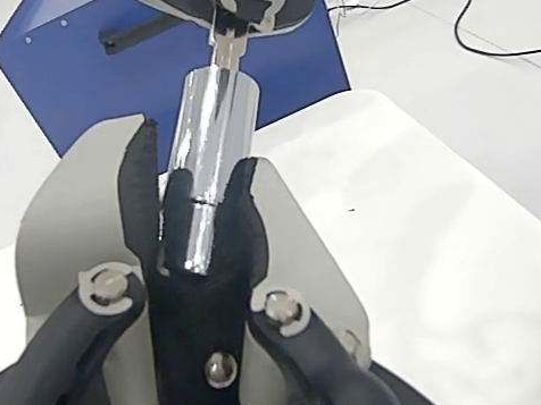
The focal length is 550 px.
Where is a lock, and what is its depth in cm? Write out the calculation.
Location: (206, 184)
Edge pixels: (172, 145), (240, 158)
Span in the image = sqrt((240 - 172)**2 + (158 - 145)**2) = 69 px
Real span ~ 1.6 cm
Depth = focal length * real span / span in the image = 550 * 1.6 / 69 = 12.8 cm
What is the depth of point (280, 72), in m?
0.711
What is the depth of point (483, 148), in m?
1.356
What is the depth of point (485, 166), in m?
1.302
